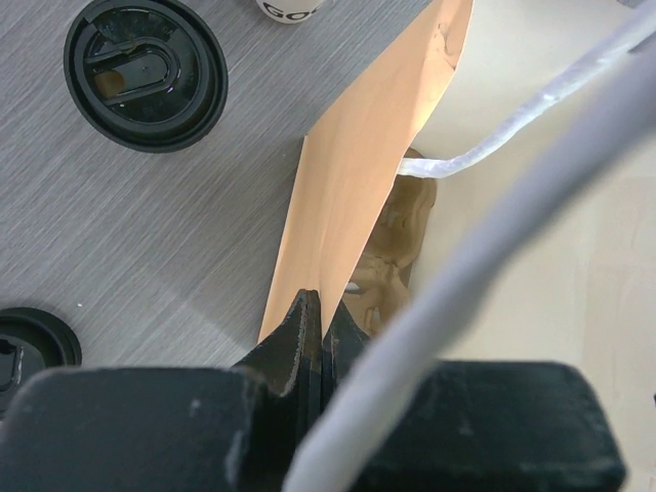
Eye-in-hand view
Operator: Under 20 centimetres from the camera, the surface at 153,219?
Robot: no
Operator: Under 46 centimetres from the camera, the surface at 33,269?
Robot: yes
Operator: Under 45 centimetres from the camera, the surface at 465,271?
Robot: yes
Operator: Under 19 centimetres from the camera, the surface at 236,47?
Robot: no
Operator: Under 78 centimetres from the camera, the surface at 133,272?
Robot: yes
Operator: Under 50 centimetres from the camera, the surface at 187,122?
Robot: yes
